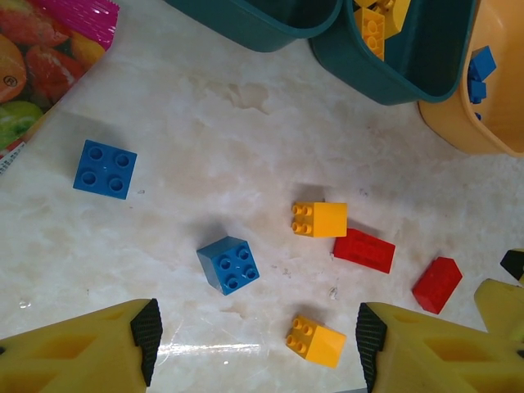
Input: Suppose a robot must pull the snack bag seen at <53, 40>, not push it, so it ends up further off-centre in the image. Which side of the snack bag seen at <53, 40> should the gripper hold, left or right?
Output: left
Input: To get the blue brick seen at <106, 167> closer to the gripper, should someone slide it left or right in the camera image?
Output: right
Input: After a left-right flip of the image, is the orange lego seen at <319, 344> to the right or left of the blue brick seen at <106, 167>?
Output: left
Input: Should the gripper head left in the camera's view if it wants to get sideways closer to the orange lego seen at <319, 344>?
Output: no
